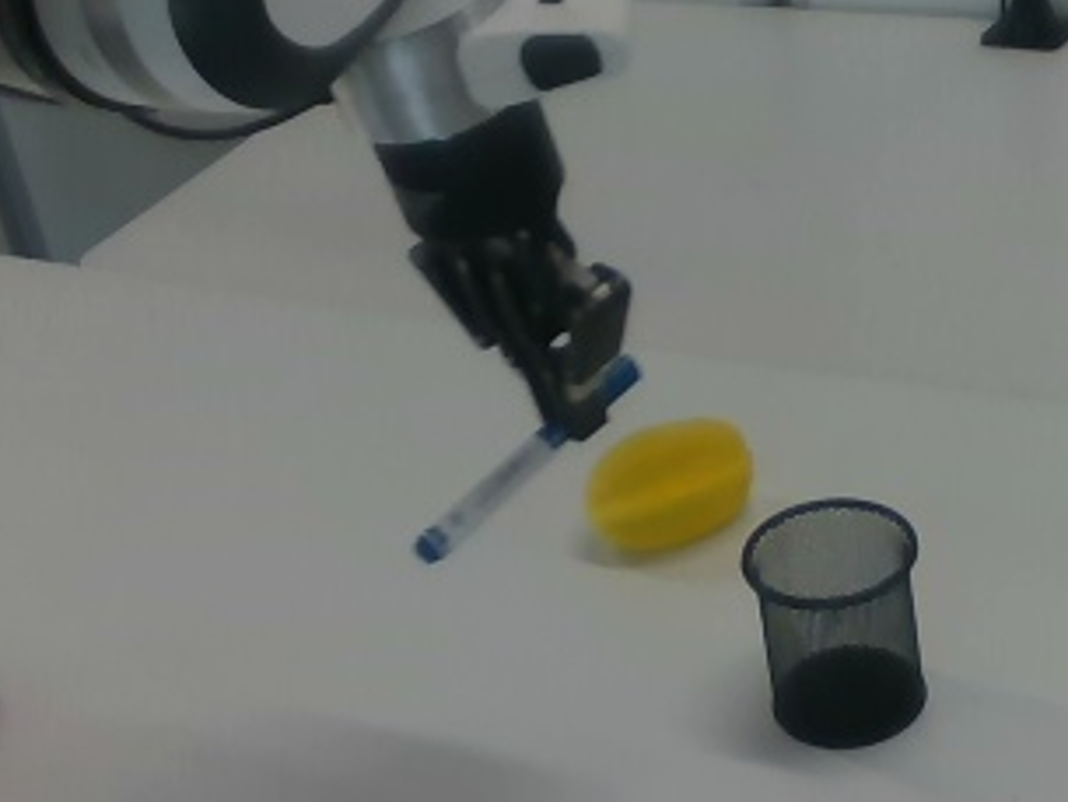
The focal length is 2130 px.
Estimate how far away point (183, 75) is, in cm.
76.2
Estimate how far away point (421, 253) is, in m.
0.99
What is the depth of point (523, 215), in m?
0.91
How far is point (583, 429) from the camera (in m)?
0.99
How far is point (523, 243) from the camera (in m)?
0.92
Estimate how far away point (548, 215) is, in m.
0.92
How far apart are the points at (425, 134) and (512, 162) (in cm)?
3.8
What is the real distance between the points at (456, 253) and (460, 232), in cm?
4.7
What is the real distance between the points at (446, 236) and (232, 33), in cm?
17.5
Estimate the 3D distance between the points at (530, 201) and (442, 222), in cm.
3.8
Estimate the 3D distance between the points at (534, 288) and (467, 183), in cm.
6.4
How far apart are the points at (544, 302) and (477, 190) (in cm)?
6.8
